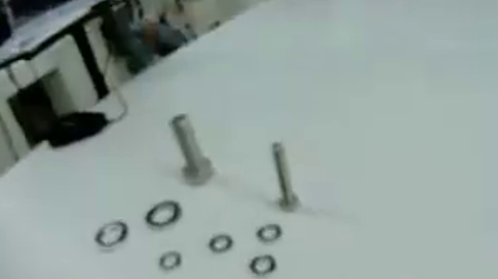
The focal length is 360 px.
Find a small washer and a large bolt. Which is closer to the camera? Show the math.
Small washer: at (263, 264), depth ≈ 24.5 cm
Large bolt: at (199, 169), depth ≈ 34.9 cm
Compare the depths: 24.5 < 34.9
Closer to the camera: small washer
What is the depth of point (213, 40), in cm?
85.5
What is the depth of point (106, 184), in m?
0.398
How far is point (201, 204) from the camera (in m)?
0.322
